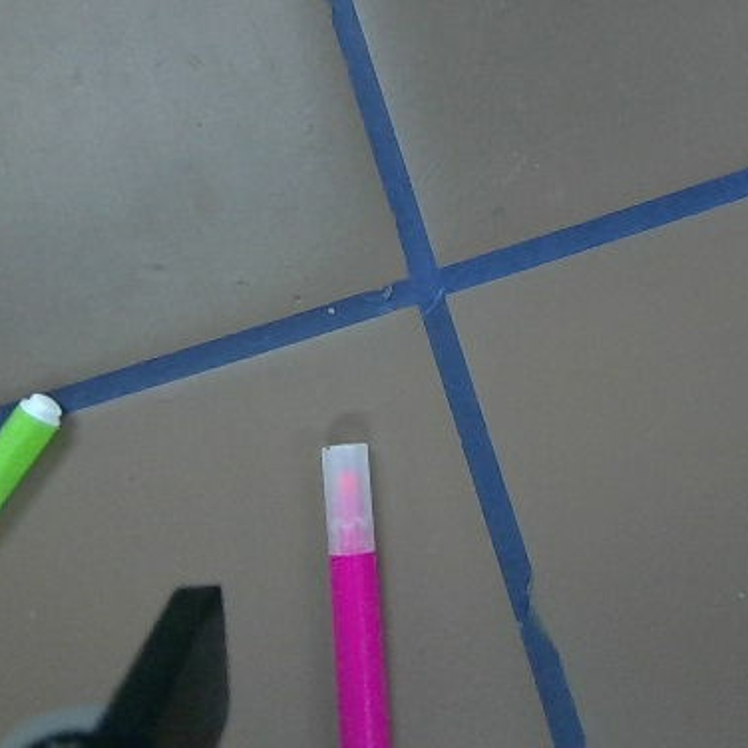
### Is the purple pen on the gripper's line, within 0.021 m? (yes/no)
No

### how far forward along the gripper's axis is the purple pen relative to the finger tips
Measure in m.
0.148

